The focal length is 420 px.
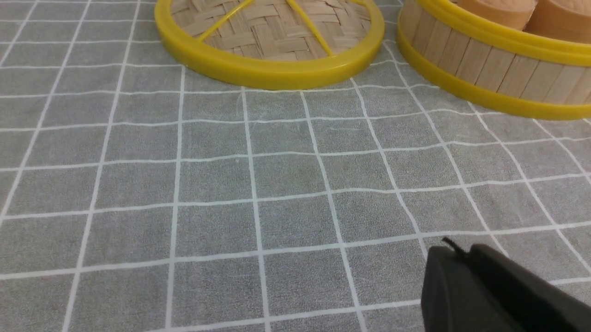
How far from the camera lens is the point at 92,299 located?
21.1 centimetres

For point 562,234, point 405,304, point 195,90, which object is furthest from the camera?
point 195,90

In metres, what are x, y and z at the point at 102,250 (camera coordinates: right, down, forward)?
(-0.107, 0.044, 0.230)

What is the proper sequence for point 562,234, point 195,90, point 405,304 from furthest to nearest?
1. point 195,90
2. point 562,234
3. point 405,304

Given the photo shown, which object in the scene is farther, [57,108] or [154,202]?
[57,108]

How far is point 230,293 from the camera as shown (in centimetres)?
22.0

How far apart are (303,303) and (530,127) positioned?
24.8 cm

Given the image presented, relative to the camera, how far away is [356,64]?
36.4 centimetres

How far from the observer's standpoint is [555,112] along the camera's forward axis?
0.348 meters

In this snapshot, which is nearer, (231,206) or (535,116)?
(231,206)

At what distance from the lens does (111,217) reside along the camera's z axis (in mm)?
246

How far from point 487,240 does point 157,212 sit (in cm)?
20.3

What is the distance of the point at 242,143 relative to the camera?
29.9 cm

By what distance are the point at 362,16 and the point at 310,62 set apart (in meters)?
0.099

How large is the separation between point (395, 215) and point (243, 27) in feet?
0.681

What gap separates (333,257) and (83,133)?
0.192 m

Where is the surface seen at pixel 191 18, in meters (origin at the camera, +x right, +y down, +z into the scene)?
(-0.093, -0.135, 0.368)

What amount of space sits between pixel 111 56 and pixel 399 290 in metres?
0.297

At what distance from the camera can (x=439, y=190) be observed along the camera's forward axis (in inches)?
11.24

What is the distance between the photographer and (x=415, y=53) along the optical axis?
382 millimetres

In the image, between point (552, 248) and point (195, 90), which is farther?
point (195, 90)

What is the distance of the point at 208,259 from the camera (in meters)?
0.232

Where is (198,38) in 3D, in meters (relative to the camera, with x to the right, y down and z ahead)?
(-0.083, -0.111, 0.350)
